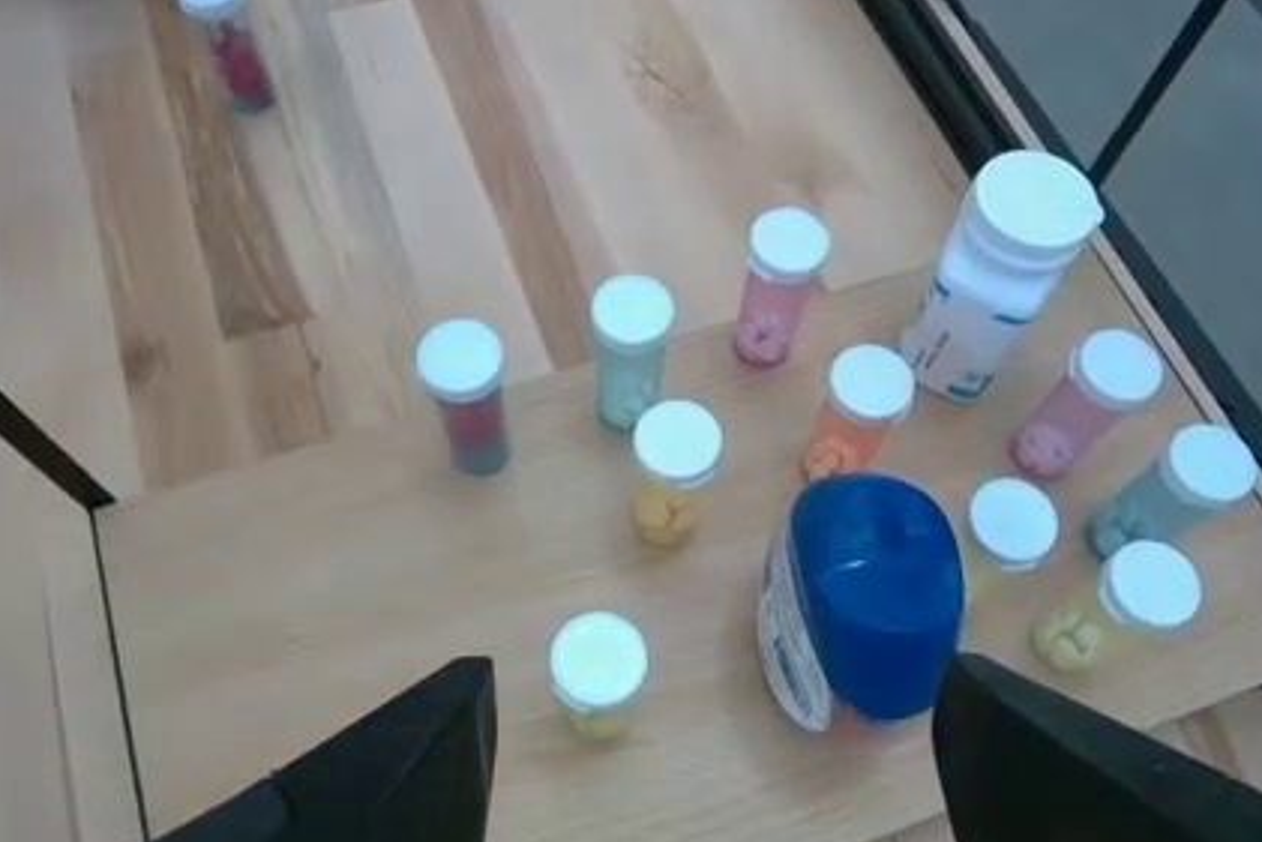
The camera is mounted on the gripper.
Of the two, the wide white cap at (x=460, y=349) and the wider blue bottle at (x=861, y=600), the one nearest the camera is the wider blue bottle.
